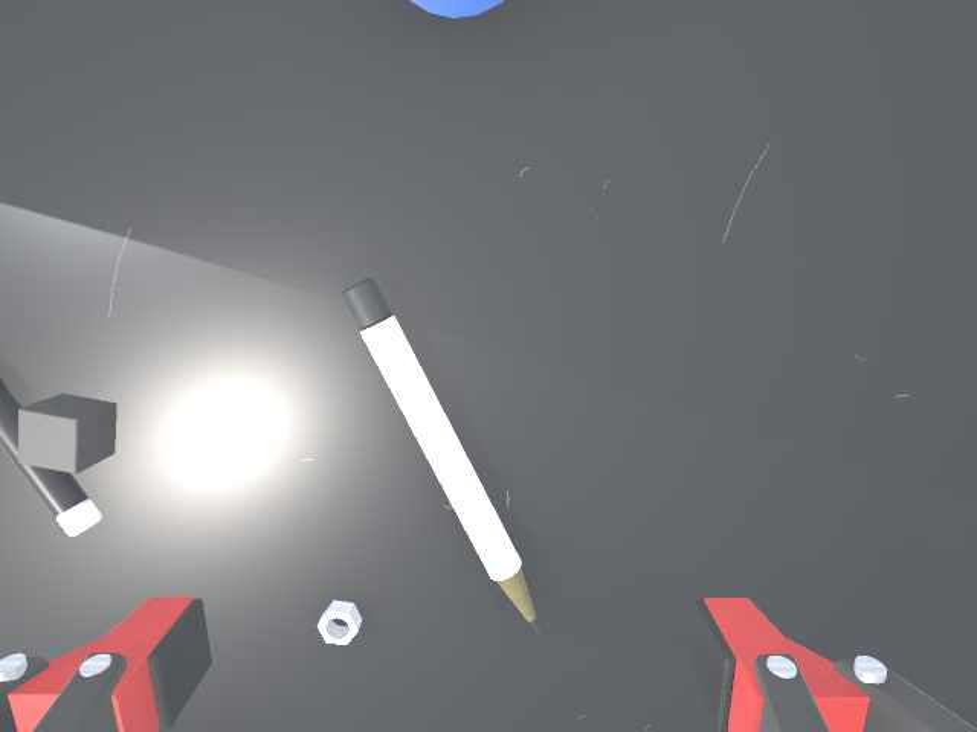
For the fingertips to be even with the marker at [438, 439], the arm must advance 6.5cm.
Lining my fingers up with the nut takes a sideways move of 4.8cm to the left.
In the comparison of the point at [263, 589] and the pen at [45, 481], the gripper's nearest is the point at [263, 589].
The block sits 17.3cm from the camera.
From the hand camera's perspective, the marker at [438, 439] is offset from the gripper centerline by 1.7cm up.
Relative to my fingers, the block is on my left.
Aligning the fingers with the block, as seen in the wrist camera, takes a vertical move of 2.1cm up.
